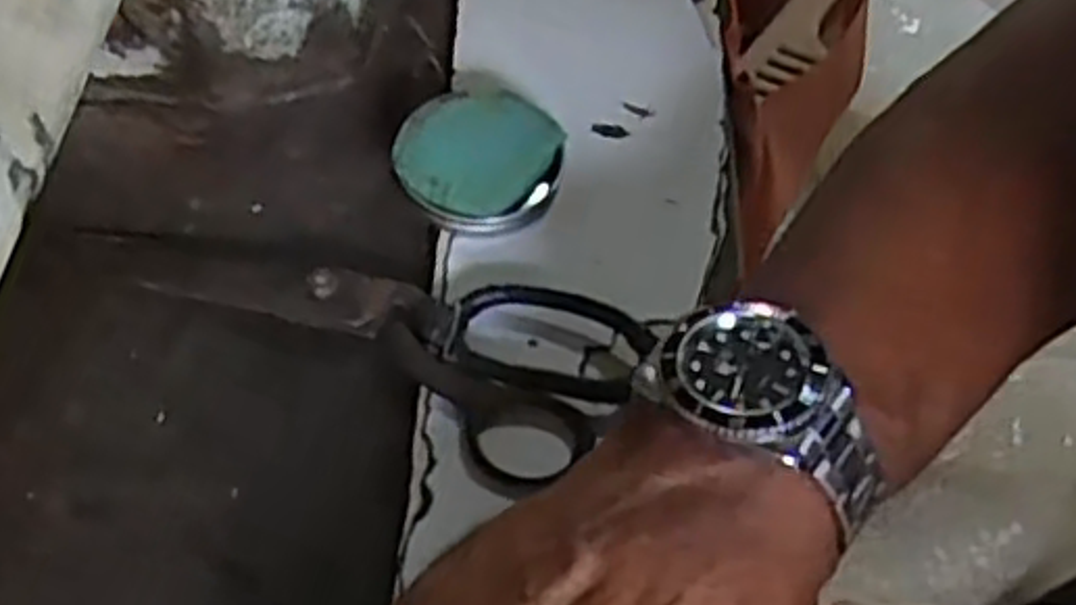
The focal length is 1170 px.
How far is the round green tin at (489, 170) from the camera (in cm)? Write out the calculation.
Opposite edges: (390, 161), (563, 161)
Actual span ~ 5.8 cm
Span in the image = 563 - 390 = 173 px
Depth = focal length * actual span / span in the image = 1170 * 5.8 / 173 = 39.2 cm
